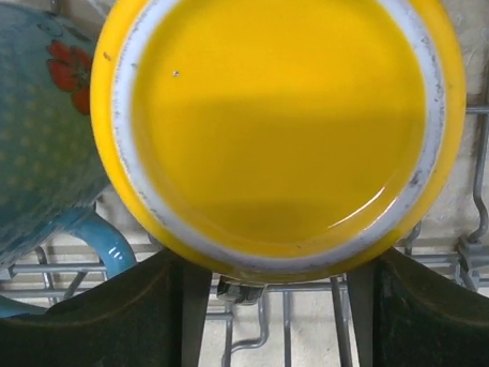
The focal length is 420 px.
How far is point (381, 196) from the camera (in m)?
0.10
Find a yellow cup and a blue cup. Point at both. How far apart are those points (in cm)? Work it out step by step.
Yellow cup: pixel (279, 98), depth ≈ 9.3 cm
Blue cup: pixel (6, 125), depth ≈ 10.5 cm
Gap across the image ≈ 6.9 cm
Depth gap = 10.5 - 9.3 = 1.2 cm
Total distance = sqrt(gap across the image^2 + depth gap^2) = sqrt(6.9^2 + 1.2^2) = 7.0 cm
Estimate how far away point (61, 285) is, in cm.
20.6
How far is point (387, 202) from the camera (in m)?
0.10
